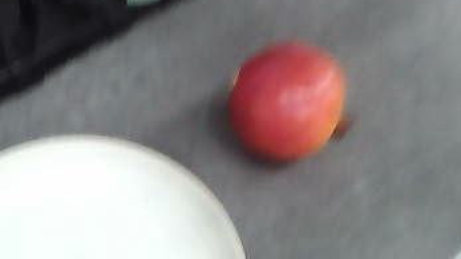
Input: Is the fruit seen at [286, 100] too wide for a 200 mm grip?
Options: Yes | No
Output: No
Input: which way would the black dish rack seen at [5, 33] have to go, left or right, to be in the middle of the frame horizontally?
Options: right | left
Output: right
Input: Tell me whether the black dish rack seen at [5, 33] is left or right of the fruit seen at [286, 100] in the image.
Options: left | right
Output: left
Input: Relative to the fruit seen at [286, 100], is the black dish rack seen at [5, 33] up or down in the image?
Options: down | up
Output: up
